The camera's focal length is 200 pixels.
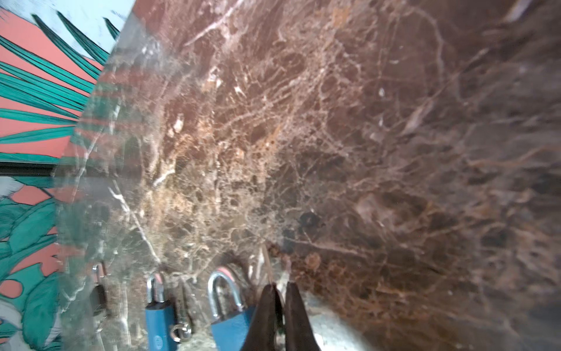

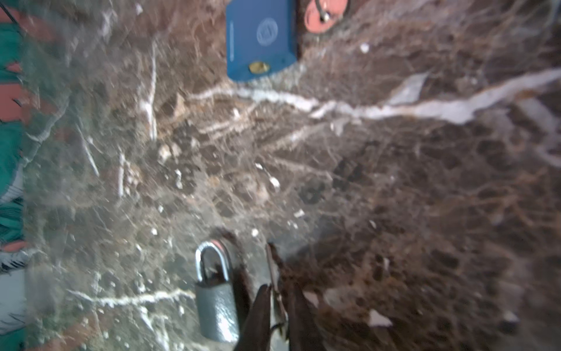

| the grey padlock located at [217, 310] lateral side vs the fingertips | left |
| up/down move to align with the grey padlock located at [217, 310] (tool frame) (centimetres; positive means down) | +1.9 |
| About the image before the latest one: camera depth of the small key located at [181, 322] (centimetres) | 16.8 |
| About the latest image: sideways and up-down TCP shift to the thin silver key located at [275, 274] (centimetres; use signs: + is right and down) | [-0.1, -0.2] |
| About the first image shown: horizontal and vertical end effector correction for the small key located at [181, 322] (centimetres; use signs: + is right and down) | [-8.1, +8.8] |
